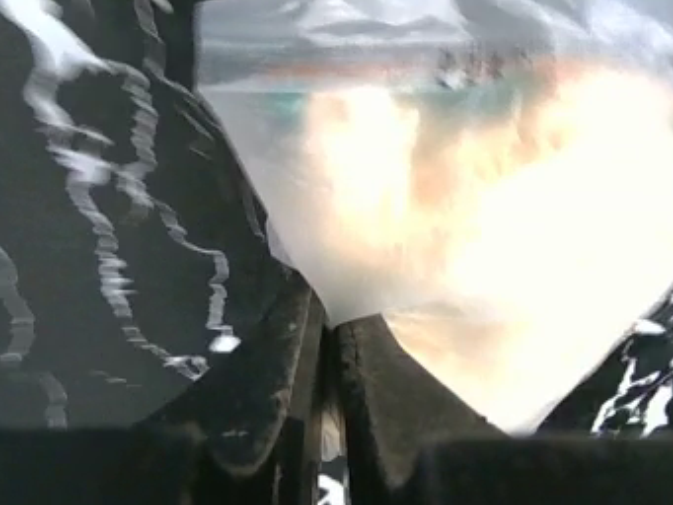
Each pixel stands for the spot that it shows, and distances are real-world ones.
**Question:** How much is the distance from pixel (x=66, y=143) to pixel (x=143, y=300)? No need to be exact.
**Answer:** 0.05 m

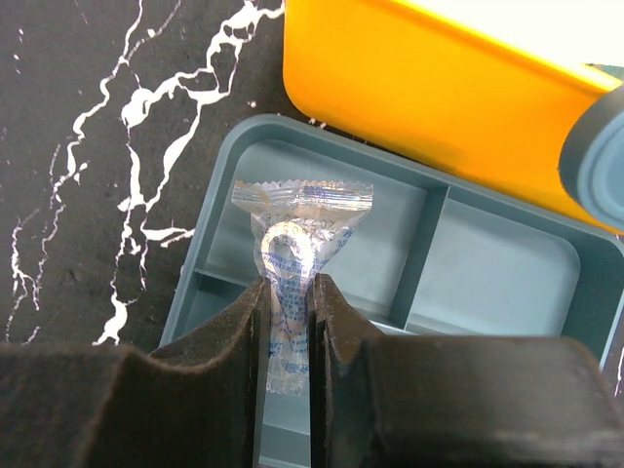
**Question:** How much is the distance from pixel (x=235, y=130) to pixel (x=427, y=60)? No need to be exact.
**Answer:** 0.10 m

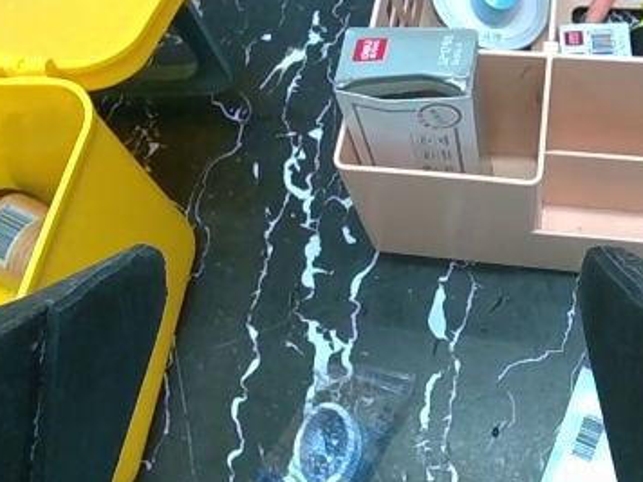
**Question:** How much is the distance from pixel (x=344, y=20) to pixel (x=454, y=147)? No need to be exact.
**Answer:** 0.18 m

